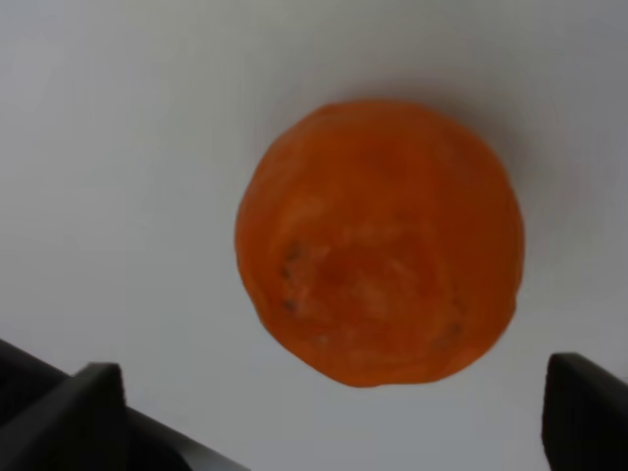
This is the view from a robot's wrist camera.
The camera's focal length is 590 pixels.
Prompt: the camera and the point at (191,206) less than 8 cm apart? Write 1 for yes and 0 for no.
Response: 0

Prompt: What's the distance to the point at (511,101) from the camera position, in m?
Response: about 0.180 m

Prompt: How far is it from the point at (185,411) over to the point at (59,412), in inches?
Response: about 6.0 in

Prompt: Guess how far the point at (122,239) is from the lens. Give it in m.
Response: about 0.206 m

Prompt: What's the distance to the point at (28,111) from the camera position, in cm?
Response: about 18.7 cm

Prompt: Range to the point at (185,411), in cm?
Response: about 24.1 cm

